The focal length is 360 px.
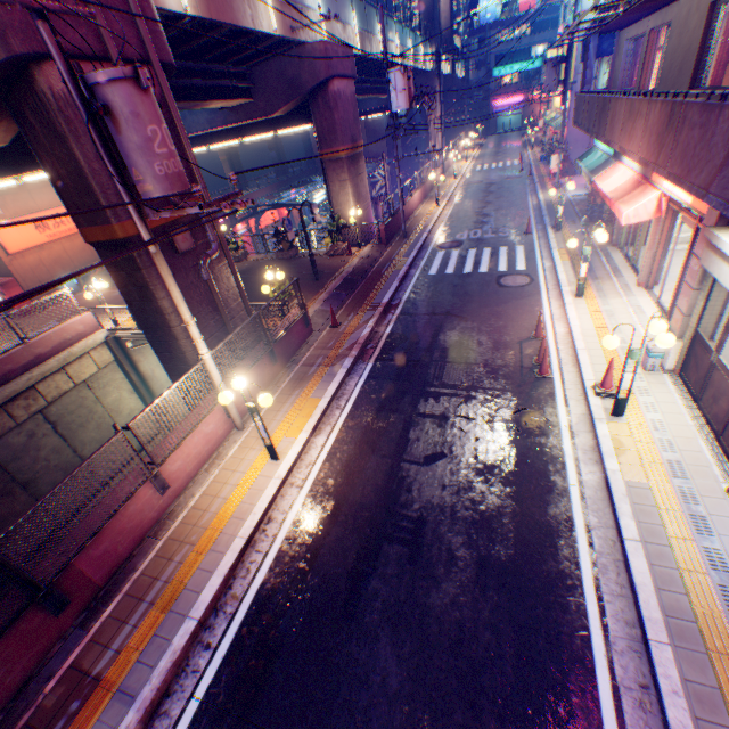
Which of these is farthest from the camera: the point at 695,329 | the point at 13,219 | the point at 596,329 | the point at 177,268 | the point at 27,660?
the point at 13,219

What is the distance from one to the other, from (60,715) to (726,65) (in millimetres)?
17675

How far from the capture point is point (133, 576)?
6574mm

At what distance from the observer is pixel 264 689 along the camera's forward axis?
5066 mm

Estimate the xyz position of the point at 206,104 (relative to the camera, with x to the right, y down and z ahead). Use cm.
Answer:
(-699, -1153, 1614)

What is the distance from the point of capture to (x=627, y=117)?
9023 mm

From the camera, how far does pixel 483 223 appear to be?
21.8 m

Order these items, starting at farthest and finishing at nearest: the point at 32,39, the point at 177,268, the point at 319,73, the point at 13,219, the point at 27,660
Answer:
the point at 13,219, the point at 319,73, the point at 177,268, the point at 32,39, the point at 27,660

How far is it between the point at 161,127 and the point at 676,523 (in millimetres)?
10066

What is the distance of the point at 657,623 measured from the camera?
15.6 ft

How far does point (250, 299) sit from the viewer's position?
16.9 m

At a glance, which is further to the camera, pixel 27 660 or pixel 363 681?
pixel 27 660

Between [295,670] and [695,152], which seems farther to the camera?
[695,152]

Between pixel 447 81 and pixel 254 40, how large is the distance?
158 feet

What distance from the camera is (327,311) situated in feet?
47.2

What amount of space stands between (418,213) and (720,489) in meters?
23.7

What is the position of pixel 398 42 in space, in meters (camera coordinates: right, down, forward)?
(2.62, -25.12, 28.45)

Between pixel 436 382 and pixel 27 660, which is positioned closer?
pixel 27 660

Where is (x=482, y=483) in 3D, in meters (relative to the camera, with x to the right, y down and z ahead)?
(2.32, 2.35, 7.18)

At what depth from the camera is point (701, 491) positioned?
6102mm

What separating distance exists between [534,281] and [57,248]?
2647cm

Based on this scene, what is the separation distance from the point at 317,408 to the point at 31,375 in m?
12.3

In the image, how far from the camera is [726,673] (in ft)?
14.0
